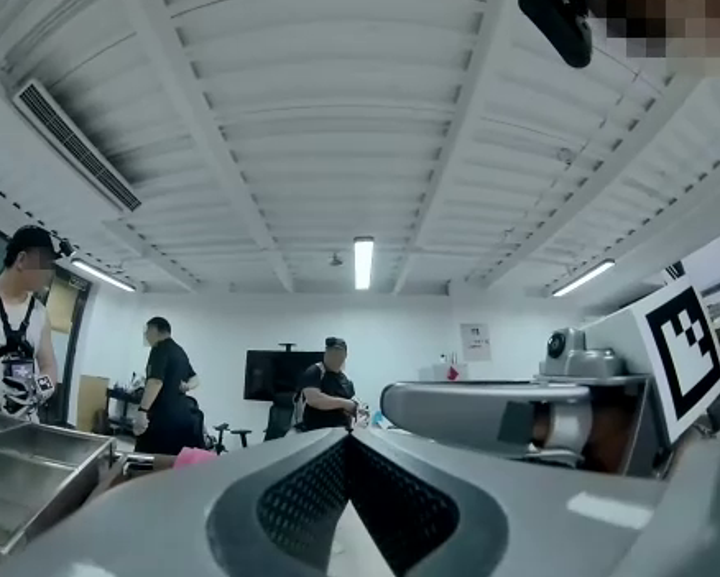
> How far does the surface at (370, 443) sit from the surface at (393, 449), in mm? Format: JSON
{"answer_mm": 11}
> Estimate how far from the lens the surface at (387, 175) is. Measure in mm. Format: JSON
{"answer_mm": 2313}
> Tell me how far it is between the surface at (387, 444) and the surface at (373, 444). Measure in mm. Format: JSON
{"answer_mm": 5}
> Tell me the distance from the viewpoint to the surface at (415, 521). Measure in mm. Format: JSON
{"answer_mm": 63}
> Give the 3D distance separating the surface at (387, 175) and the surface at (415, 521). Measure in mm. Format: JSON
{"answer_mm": 2554}
